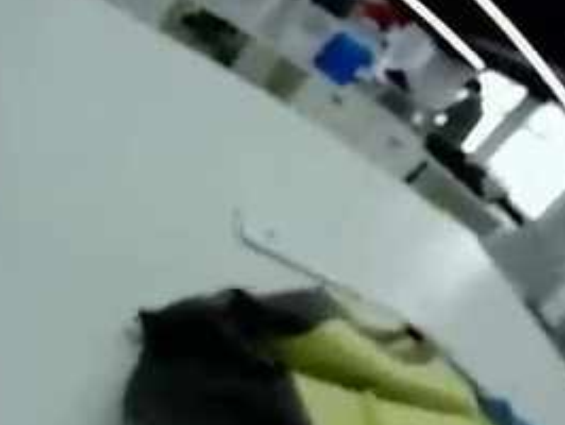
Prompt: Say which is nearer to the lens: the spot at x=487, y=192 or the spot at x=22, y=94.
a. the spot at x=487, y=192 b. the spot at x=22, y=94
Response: b.

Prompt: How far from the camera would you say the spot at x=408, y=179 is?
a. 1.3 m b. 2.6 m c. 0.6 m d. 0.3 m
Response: b.

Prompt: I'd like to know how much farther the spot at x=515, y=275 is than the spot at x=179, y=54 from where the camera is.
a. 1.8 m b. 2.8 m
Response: a.

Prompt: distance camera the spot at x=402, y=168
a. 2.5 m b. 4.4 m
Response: a.

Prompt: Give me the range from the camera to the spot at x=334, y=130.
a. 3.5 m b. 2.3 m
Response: b.

